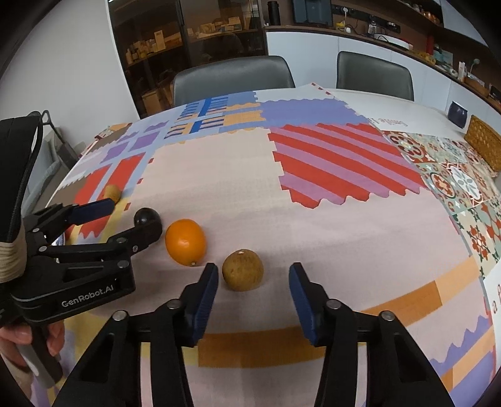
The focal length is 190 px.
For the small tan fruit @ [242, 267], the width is 26 millimeters.
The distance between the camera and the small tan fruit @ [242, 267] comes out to 115 millimeters.
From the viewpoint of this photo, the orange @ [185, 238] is 130 millimeters away.
